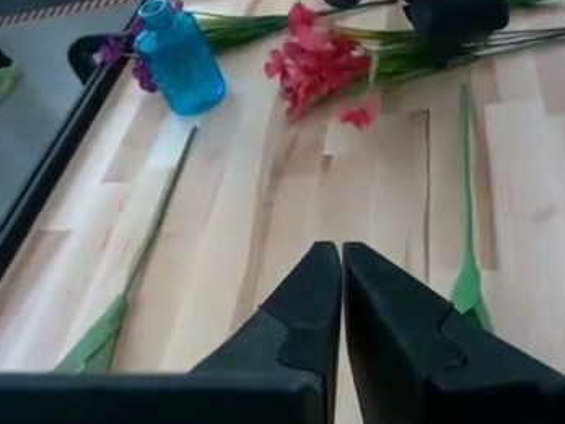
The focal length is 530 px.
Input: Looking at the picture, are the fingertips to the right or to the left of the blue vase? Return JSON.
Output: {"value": "right"}
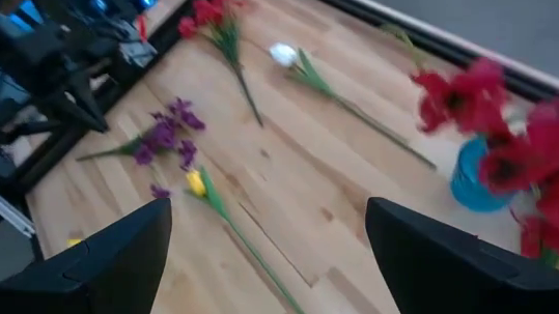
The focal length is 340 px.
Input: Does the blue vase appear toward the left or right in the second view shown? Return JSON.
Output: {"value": "right"}
